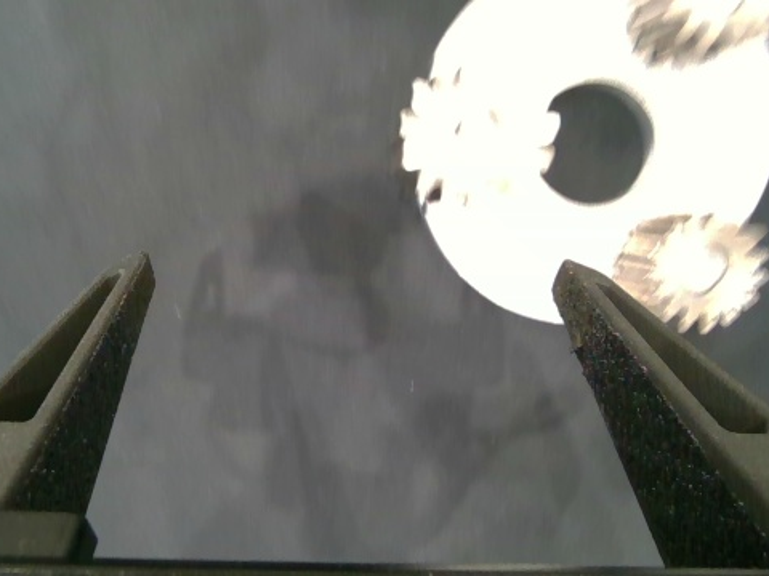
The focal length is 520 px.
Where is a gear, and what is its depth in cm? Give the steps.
Position in the image: (689, 271)
Edge pixels: (687, 329), (696, 219)
Size in the image = sqrt((696 - 687)**2 + (329 - 219)**2) = 110 px
True size ~ 3.8 cm
Depth = focal length * true size / size in the image = 520 * 3.8 / 110 = 18.0 cm
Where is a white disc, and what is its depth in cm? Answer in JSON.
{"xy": [529, 48], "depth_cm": 19.1}
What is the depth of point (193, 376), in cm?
21.8
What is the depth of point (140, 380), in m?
0.217
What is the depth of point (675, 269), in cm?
17.9
